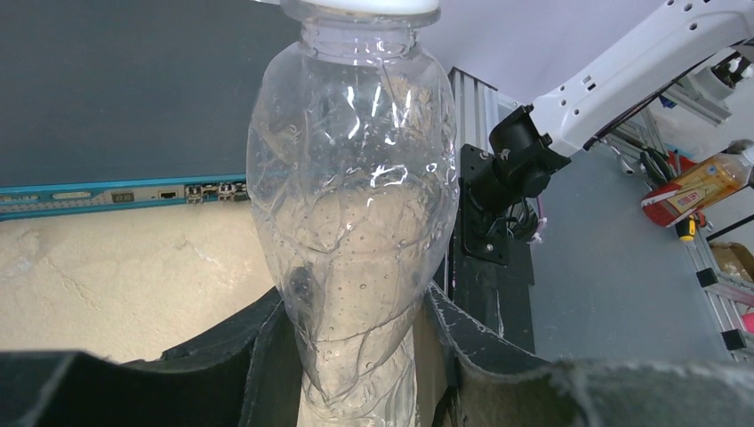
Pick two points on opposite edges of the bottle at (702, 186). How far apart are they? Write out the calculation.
Physical span ≈ 7.0 cm
Endpoints: (692, 167), (712, 204)
Span in pixels = √((712 − 692)² + (204 − 167)²) = 42 px
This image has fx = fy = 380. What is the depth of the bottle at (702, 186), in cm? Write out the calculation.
Distance = focal length × physical span / span in pixels = 380 × 7.0 / 42 = 63.3 cm
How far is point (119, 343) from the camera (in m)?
0.300
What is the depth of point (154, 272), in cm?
33.7
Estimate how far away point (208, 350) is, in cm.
7.5
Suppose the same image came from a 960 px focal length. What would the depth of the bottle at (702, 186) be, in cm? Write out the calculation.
Distance = focal length × physical span / span in pixels = 960 × 7.0 / 42 = 160.0 cm
